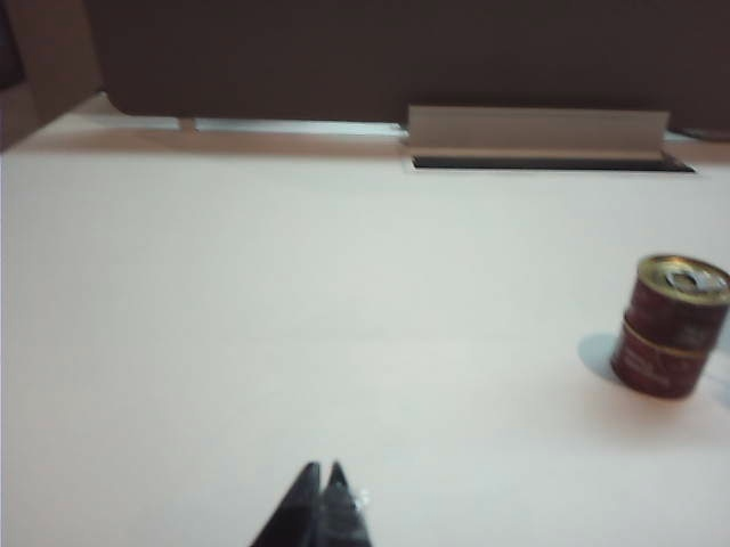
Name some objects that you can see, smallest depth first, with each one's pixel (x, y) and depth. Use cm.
1. dark red tin can: [678, 302]; 29.3 cm
2. dark red tin can: [650, 368]; 31.8 cm

